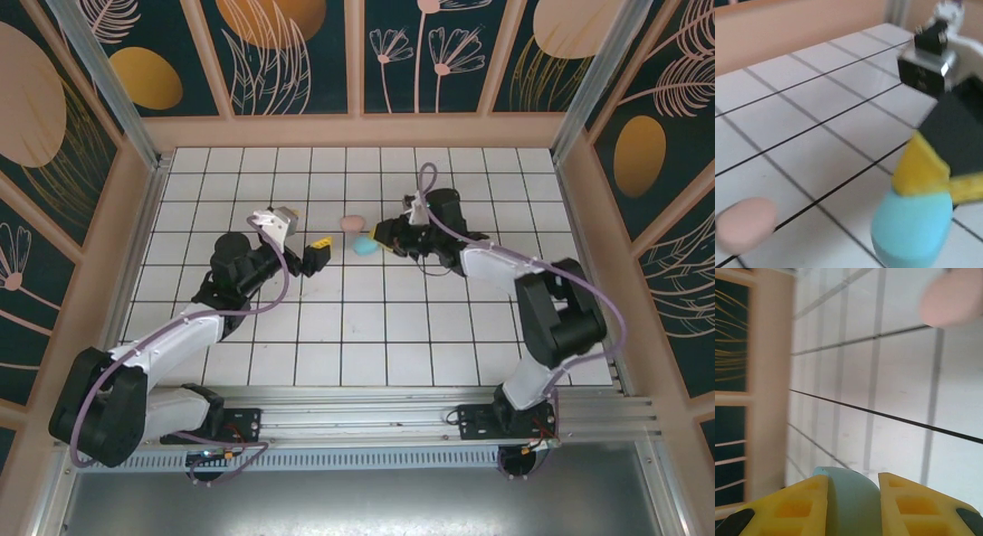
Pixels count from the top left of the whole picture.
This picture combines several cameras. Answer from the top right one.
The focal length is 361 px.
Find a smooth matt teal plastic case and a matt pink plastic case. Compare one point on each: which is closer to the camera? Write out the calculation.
Smooth matt teal plastic case: at (912, 226), depth ~ 20.3 cm
Matt pink plastic case: at (745, 224), depth ~ 33.5 cm
Comparison: 20.3 < 33.5
Closer to the camera: smooth matt teal plastic case
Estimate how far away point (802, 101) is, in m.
0.553
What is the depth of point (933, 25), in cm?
27.1
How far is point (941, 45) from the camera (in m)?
0.262
